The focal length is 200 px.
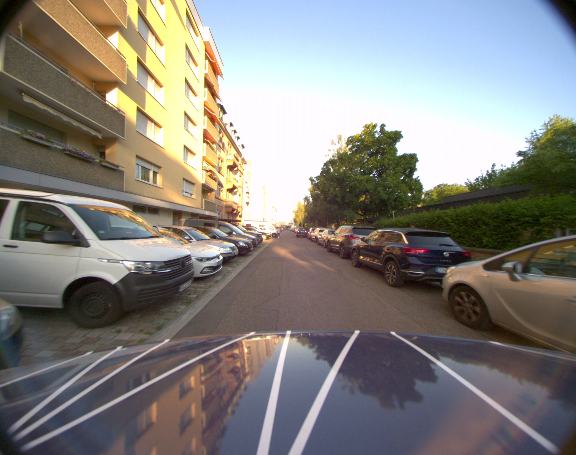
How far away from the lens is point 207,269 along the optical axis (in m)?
5.55

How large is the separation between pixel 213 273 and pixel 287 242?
16.3 meters

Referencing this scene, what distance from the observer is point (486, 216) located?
7995 millimetres

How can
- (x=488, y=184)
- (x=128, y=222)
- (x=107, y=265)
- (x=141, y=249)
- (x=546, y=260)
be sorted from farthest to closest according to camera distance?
(x=488, y=184), (x=128, y=222), (x=141, y=249), (x=107, y=265), (x=546, y=260)

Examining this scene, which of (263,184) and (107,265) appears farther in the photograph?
(263,184)

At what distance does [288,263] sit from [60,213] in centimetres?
723

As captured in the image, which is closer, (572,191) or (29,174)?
(29,174)

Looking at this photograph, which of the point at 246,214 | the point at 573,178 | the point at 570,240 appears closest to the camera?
the point at 570,240

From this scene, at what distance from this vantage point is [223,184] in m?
27.2

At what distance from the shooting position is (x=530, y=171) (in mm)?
8250

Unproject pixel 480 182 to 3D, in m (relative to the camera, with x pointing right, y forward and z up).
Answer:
(48.47, 51.23, 11.98)

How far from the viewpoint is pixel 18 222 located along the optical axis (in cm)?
305

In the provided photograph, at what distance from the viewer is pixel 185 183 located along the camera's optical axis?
685 inches

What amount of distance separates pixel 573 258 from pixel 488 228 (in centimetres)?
777

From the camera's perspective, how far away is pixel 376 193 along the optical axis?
18.8 metres

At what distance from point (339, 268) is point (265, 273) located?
305cm

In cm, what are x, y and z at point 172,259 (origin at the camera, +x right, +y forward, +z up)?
(-224, 390, -57)

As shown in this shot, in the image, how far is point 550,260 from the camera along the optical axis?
2.29m

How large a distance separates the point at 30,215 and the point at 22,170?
5.84 m

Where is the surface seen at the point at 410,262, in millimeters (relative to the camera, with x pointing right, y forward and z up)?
(2794, 4651, -755)

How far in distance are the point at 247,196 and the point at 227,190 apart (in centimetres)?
1477

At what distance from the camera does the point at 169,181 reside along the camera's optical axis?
578 inches

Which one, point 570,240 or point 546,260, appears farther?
point 570,240
